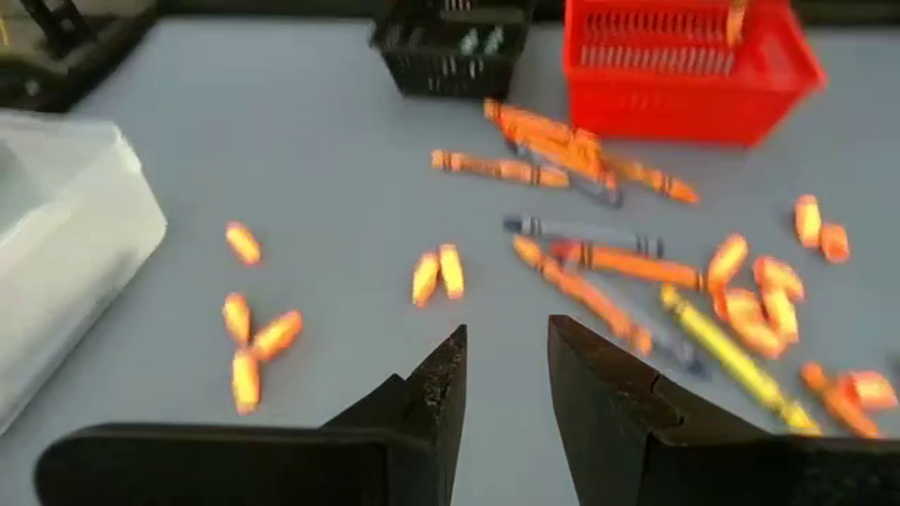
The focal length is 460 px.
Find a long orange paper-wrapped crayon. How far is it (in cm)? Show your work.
Location: (588, 255)
Edges: (551, 248), (703, 279)
Apparent size = sqrt((703 - 551)^2 + (279 - 248)^2) = 155 px
Physical size: about 8.0 cm
Depth = focal length * physical size / apparent size = 460 * 8.0 / 155 = 23.7 cm
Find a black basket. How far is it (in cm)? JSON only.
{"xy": [432, 62], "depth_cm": 33.0}
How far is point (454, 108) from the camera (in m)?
0.35
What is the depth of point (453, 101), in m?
0.36
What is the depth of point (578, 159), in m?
0.30
